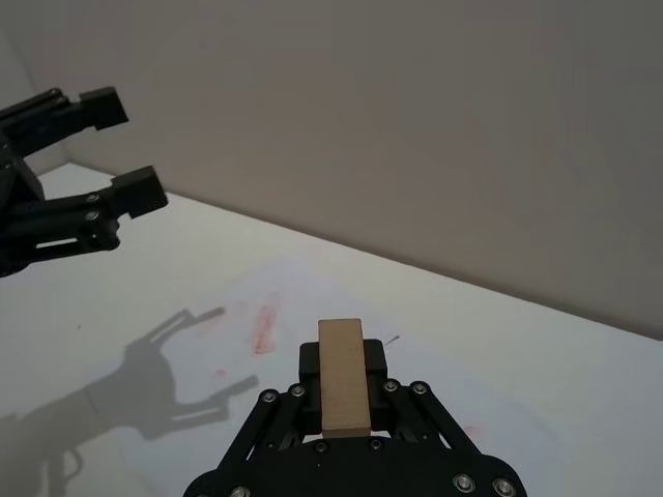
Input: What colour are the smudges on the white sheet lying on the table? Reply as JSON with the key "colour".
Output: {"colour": "red"}
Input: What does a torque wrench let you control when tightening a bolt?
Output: The amount of turning force
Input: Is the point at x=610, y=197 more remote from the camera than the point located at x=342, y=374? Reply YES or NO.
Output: YES
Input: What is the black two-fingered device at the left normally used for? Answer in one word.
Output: Gripping
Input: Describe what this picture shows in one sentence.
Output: A black gripper holds a light brown block above a white table with a marked sheet of paper on it, while a second black gripper reaches in from the left and casts a shadow.
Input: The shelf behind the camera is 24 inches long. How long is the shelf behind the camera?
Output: 24 inches
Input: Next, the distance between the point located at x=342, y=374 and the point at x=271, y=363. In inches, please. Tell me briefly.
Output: Roughly 7.7 inches in a straight line.
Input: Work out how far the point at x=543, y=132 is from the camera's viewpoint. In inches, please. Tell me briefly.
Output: Roughly 10.8 inches.
